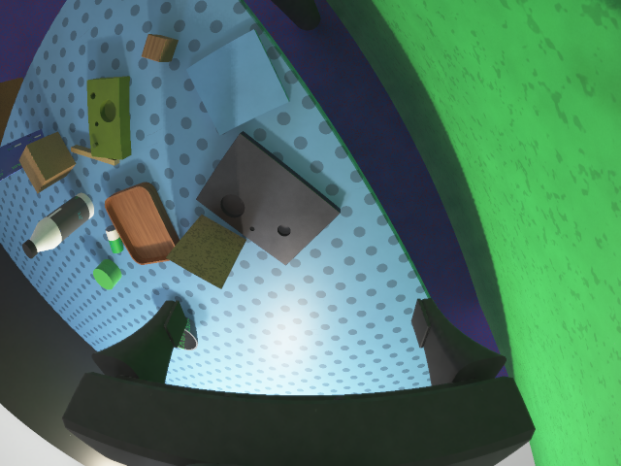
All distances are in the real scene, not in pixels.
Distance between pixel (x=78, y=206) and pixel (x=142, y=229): 14.1 cm
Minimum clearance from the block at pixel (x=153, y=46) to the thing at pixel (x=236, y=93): 3.1 cm
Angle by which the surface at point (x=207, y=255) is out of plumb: 0 deg
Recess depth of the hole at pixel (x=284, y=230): 0.6 cm
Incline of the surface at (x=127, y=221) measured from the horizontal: 0 deg
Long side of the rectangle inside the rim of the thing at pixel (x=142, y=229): 13.8 cm
